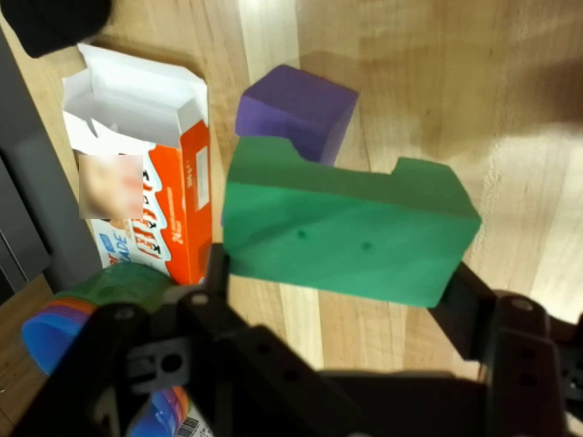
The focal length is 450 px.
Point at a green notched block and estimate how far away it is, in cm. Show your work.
Position in the image: (353, 232)
Edges: (224, 201), (471, 241)
Size in the image = √((471 − 224)² + (241 − 201)²) = 250 px
Actual size ≈ 7.4 cm
Depth = focal length × actual size ÷ size in the image = 450 × 7.4 ÷ 250 = 13.3 cm
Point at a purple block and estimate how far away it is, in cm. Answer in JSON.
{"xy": [296, 108], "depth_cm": 16.6}
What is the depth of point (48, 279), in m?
2.902
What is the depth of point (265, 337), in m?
0.096
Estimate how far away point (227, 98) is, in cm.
22.6
